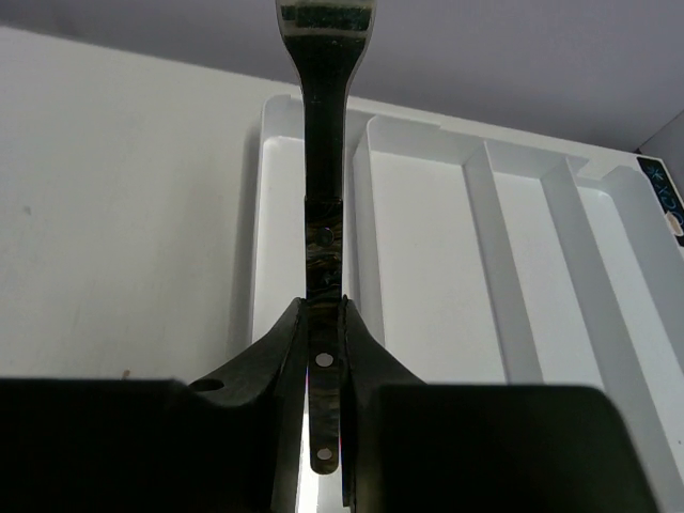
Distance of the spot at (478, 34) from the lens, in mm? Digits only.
371
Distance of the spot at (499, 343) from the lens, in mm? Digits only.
290
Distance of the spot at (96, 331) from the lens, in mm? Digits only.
230
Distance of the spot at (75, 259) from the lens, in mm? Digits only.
245
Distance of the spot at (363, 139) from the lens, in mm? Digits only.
312
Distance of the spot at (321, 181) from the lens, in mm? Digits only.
119
